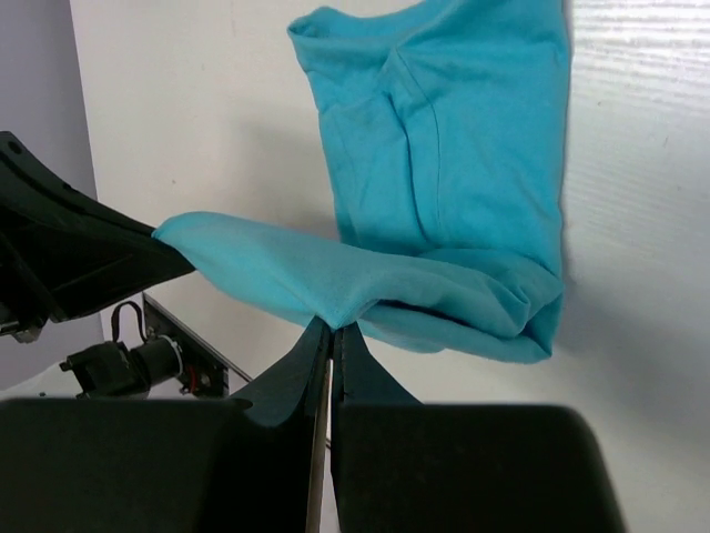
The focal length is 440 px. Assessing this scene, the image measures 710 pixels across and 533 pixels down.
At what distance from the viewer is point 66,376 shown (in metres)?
0.514

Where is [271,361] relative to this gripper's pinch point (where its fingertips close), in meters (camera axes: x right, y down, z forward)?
(-0.091, 0.085, 0.353)

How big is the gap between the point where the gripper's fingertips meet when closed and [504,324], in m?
0.109

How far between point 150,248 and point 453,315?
183mm

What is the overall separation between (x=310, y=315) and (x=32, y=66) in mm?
727

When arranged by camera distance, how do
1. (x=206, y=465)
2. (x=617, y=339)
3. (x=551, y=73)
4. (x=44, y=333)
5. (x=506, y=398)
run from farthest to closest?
(x=44, y=333), (x=506, y=398), (x=617, y=339), (x=551, y=73), (x=206, y=465)

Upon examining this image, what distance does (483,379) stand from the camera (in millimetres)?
323

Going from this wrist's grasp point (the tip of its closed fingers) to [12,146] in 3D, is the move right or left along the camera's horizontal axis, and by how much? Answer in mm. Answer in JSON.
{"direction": "left", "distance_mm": 183}

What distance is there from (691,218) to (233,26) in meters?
0.388

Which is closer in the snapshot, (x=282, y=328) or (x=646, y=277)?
(x=646, y=277)

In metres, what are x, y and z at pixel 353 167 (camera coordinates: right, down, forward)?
(-0.002, -0.080, 0.329)

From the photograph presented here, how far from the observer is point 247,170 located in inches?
17.20

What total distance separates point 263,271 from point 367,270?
4.1 cm

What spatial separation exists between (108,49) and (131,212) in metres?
0.219

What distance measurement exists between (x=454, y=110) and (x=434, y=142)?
0.077 ft

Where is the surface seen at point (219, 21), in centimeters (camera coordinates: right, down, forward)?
(-12.9, -23.8, 40.7)

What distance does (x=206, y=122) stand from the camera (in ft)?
1.515

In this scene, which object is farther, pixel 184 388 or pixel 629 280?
pixel 184 388

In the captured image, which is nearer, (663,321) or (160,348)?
(663,321)

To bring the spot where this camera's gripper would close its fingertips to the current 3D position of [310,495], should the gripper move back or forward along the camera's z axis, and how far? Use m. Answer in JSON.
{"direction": "back", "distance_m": 0.083}

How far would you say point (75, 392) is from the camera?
51.3 cm

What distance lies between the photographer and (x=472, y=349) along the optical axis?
0.683ft

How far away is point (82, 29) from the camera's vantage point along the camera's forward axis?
1.941 ft

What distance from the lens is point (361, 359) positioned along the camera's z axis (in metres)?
0.100

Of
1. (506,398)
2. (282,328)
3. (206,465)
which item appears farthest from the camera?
(282,328)

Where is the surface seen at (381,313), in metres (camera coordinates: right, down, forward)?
(0.010, 0.015, 0.166)

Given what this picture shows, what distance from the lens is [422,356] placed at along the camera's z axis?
0.356 metres
